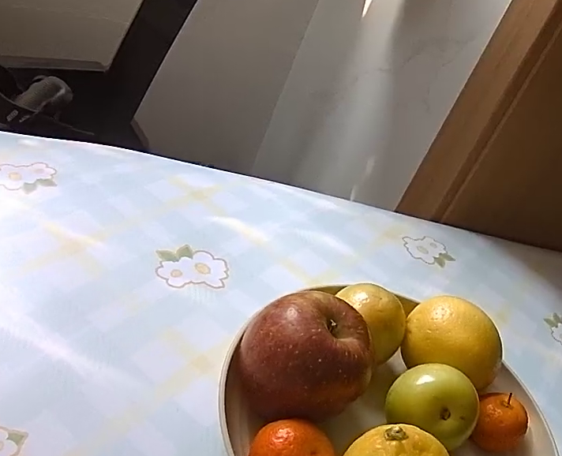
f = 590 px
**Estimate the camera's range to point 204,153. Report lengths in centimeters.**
The depth is 114.2 cm.

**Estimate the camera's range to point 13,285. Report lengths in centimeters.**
The depth is 29.6 cm.

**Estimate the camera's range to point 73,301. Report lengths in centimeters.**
The depth is 30.2 cm.

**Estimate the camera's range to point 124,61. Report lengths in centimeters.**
The depth is 71.2 cm.

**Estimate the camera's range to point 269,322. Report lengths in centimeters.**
The depth is 25.9 cm.

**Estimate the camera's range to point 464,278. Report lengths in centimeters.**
The depth is 44.8 cm.

